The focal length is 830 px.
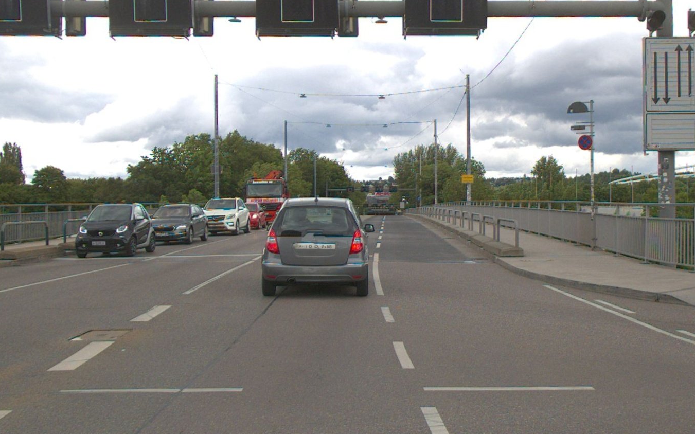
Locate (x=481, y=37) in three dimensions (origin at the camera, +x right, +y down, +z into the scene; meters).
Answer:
(3.07, -3.91, 18.79)

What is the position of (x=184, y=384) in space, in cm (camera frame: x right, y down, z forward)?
(-143, 140, 745)

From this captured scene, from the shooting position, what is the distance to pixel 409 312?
11913 mm

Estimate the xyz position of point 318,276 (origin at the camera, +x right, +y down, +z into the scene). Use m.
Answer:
(-0.43, 0.86, 12.66)

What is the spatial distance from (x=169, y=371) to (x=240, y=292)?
250 inches

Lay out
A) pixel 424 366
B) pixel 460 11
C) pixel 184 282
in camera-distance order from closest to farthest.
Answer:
pixel 424 366
pixel 184 282
pixel 460 11

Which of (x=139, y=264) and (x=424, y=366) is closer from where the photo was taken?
(x=424, y=366)

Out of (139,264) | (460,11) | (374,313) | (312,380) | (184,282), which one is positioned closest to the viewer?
(312,380)

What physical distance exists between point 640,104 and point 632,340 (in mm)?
9765

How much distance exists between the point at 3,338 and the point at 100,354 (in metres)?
1.95

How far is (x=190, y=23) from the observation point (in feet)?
59.6

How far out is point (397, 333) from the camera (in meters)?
10.2

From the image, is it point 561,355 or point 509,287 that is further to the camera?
point 509,287

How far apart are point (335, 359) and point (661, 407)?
3327 millimetres

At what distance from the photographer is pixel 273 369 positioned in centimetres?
805

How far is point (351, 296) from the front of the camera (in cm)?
1380

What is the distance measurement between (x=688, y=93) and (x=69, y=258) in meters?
17.6

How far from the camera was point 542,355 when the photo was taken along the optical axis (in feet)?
28.5

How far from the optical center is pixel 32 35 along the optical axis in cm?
1920

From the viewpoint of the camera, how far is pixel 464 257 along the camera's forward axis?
2357 centimetres

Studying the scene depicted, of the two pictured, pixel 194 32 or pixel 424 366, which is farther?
pixel 194 32

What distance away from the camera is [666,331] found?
10393 mm

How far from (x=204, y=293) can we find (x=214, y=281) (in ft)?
6.82
